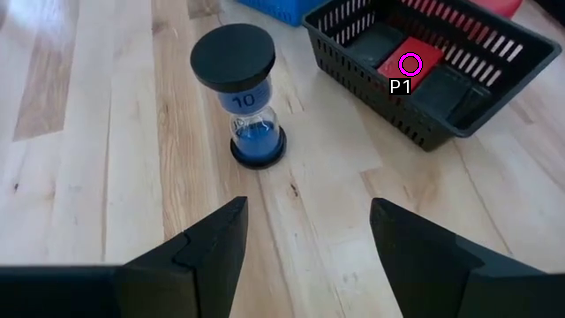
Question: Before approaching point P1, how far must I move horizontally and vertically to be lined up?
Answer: right 9.9 cm / up 4.6 cm

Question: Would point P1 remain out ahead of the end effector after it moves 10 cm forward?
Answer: yes

